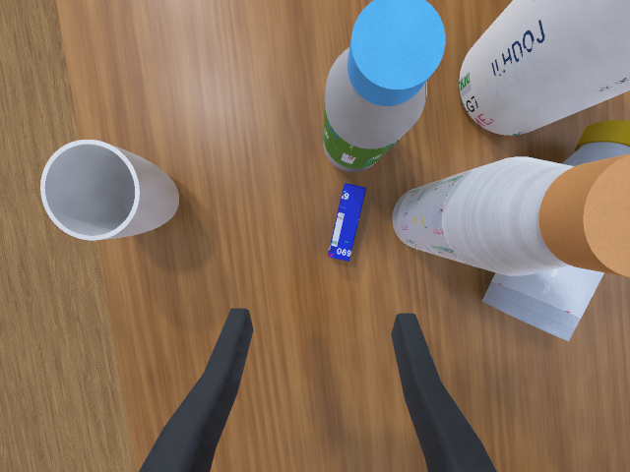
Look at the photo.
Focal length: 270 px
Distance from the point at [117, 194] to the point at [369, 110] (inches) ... 7.3
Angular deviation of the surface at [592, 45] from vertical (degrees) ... 0
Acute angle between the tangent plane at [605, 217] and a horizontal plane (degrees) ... 0
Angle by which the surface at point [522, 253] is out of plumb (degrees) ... 20
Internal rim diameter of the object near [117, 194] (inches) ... 1.9
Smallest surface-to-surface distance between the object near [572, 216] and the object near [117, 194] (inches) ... 5.9
